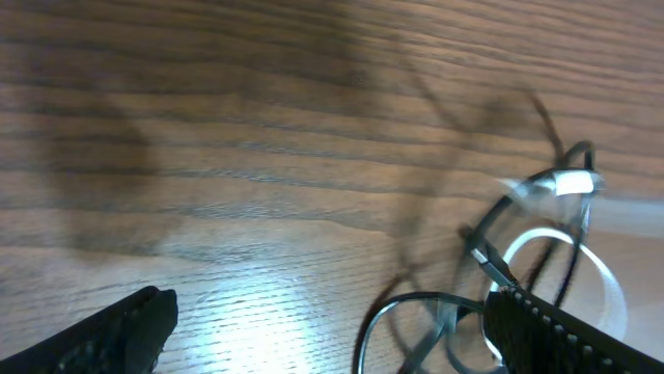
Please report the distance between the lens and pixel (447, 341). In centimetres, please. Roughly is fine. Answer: 20 cm
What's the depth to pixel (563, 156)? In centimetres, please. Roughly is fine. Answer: 21 cm
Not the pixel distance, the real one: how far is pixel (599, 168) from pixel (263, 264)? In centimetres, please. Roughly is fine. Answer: 23 cm
